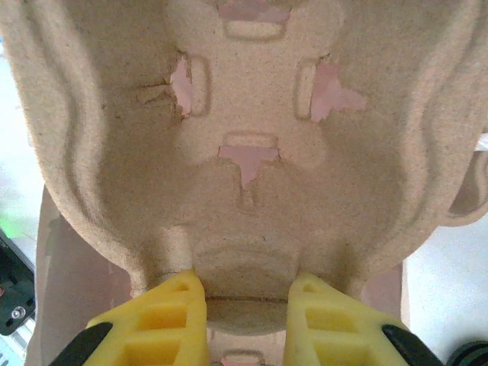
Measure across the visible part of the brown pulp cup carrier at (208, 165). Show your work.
Actual size ≈ 10.2 cm
Edges: (40, 165), (468, 165)
Size in the image = 468 - 40 = 428 px
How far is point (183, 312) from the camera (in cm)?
7.2
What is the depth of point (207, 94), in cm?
10.6
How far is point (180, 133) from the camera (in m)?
0.109
